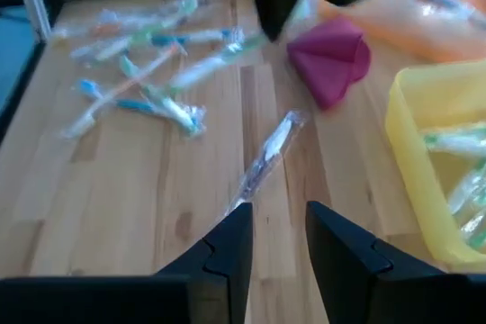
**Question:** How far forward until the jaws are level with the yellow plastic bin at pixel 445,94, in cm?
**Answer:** 22.3 centimeters.

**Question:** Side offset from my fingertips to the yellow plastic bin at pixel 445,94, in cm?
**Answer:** 19.4 centimeters to the right.

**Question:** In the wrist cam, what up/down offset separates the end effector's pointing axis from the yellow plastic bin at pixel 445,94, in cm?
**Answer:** 1.3 centimeters up.

